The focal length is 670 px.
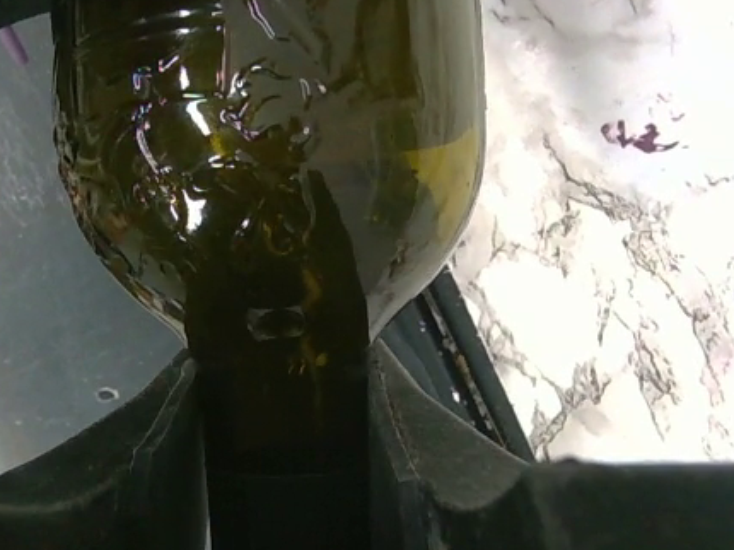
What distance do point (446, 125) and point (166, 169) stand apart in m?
0.040

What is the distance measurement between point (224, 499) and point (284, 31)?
0.075m

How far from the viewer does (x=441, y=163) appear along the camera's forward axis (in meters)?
0.097

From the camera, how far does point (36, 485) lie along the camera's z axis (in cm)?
6.9

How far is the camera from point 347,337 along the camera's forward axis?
10.4 centimetres

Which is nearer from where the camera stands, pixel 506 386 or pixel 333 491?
pixel 333 491

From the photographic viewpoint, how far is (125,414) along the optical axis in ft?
0.316

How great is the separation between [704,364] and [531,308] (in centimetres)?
6.6

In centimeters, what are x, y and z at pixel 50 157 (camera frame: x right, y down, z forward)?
(-20.1, -7.4, 40.9)

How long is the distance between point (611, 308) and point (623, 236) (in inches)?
1.15

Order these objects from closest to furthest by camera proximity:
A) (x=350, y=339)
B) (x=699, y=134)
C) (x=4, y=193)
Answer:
(x=350, y=339)
(x=699, y=134)
(x=4, y=193)

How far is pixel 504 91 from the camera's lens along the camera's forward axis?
261mm

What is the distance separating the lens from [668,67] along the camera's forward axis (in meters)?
0.232

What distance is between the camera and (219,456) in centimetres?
11.2

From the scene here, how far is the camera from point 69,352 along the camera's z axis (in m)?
0.465

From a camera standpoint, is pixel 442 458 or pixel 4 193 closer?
pixel 442 458

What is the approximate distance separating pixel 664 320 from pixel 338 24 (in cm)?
21.1

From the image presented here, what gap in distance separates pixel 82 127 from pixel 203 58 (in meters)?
0.024

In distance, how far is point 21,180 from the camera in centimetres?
43.2

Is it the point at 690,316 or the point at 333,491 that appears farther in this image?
the point at 690,316

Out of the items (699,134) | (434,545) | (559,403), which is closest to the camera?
(434,545)

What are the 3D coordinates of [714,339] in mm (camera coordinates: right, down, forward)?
(126, 23, 252)

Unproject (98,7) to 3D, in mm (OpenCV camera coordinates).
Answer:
(-38, -37, 90)
